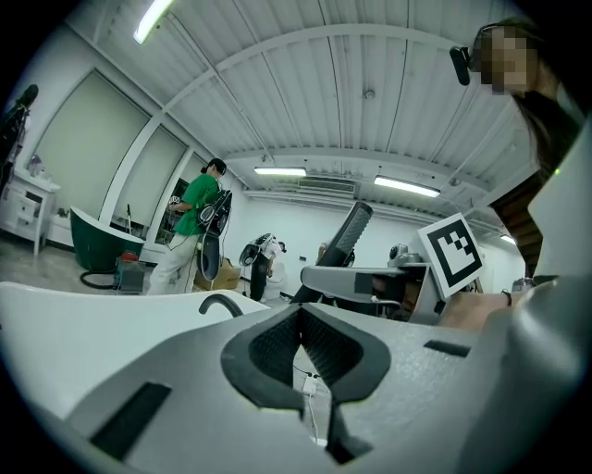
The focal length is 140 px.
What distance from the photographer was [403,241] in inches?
116.29

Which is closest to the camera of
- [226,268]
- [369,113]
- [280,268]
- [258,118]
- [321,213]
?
[369,113]

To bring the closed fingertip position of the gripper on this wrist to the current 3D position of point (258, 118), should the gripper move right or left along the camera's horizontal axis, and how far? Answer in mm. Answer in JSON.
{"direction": "left", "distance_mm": 644}

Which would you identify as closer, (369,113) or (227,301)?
(227,301)

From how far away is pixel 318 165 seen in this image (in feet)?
8.97

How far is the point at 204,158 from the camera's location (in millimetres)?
2746

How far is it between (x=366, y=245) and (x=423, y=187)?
71.08 inches

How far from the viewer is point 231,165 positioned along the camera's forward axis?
3.24 meters

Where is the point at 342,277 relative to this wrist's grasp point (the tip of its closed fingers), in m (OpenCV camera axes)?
(0.040, -0.009, 0.029)

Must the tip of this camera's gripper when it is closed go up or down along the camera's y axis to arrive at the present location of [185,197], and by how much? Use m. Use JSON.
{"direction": "up", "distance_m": 0.396}

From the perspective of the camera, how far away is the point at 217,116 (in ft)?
6.07

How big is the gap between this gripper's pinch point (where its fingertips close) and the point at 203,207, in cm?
134.7

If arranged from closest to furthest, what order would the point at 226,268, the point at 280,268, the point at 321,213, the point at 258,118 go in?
the point at 258,118 < the point at 226,268 < the point at 280,268 < the point at 321,213

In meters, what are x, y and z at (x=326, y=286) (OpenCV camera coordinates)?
(0.032, 0.056, 0.143)

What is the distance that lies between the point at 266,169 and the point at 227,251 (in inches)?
107.61

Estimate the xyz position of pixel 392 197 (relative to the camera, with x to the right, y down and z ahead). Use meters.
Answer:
(2.322, -0.906, 2.950)

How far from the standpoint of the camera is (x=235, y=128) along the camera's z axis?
212.7cm

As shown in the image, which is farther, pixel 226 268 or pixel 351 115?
pixel 226 268

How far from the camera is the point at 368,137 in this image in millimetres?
1735

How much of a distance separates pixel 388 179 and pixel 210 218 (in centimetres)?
258.3

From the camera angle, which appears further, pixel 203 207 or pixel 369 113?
pixel 369 113

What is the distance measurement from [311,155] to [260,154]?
1095 mm

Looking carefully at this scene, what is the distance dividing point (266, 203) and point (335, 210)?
2.08m

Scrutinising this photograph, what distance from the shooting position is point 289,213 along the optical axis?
393.5cm

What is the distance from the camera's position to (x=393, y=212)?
2801mm

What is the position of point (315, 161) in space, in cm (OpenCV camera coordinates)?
(38.4, -149.3, 263.5)

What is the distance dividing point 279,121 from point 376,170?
1952mm
